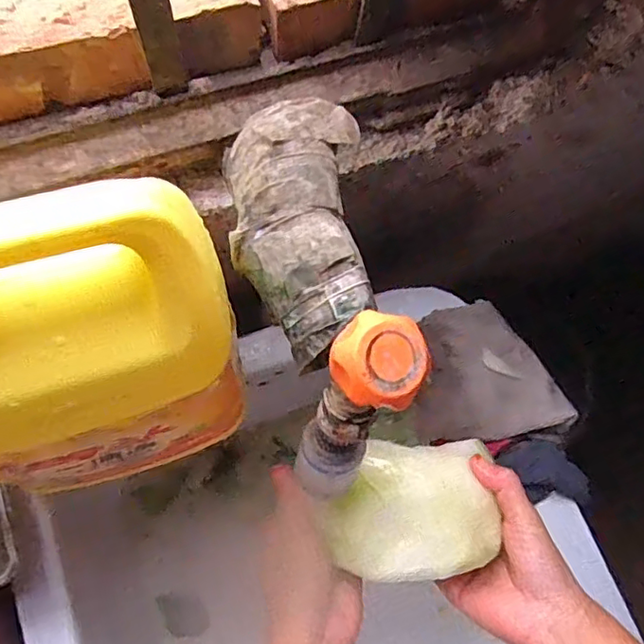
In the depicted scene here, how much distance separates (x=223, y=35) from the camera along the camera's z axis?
372 mm

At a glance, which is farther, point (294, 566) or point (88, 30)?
point (294, 566)

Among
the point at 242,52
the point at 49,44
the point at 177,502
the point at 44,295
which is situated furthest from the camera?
the point at 177,502

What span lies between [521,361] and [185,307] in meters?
0.352

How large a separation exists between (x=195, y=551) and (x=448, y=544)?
1.129 feet

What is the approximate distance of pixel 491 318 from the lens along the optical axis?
534 mm

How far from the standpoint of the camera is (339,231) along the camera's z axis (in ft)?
0.976

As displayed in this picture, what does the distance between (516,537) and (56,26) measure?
1.455 ft

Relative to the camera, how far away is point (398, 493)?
395 mm

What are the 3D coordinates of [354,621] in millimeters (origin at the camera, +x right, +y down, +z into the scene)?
(22, 204, 394)

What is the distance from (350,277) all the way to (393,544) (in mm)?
205

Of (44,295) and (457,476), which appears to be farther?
(457,476)

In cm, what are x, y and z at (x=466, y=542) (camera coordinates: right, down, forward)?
(9.8, 14.9, 39.3)

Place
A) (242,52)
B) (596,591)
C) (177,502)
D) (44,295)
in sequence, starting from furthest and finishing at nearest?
1. (177,502)
2. (596,591)
3. (242,52)
4. (44,295)

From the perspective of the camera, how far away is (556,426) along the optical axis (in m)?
0.508

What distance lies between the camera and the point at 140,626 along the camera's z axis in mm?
595

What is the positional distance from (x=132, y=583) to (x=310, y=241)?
0.483 metres

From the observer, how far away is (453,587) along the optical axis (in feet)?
1.386

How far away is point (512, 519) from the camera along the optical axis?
1.346 ft

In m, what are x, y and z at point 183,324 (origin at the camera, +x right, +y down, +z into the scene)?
(-0.065, 0.001, 0.273)

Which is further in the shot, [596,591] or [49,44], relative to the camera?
[596,591]

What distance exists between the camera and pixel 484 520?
408mm

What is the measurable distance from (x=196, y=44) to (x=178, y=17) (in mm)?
20
